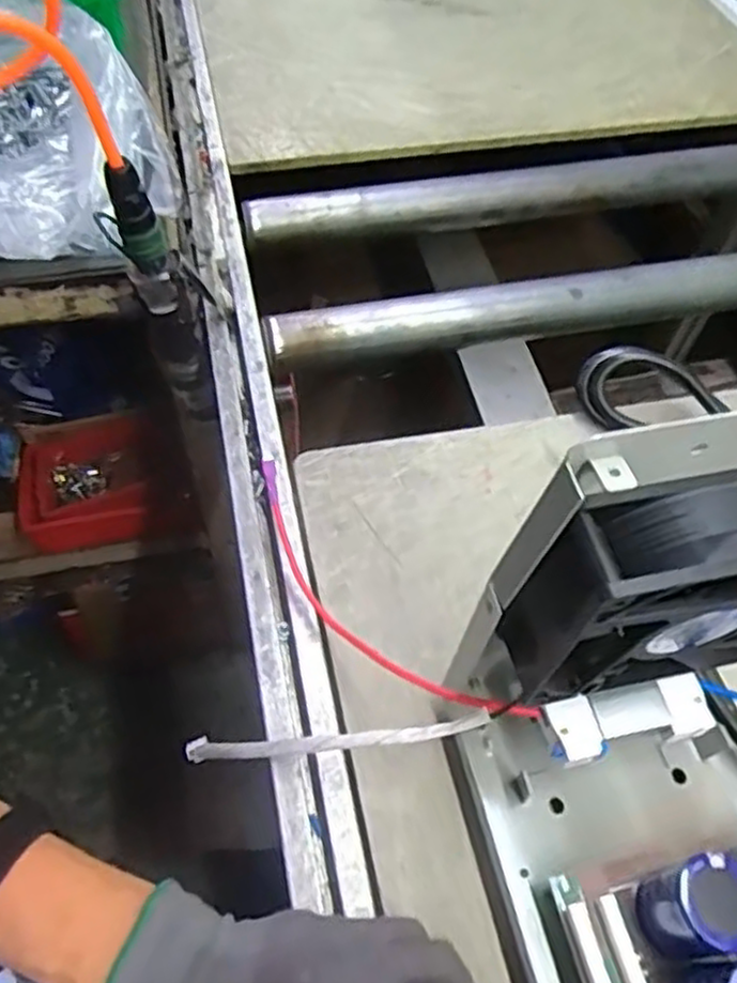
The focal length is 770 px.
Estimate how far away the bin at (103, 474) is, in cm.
93.1
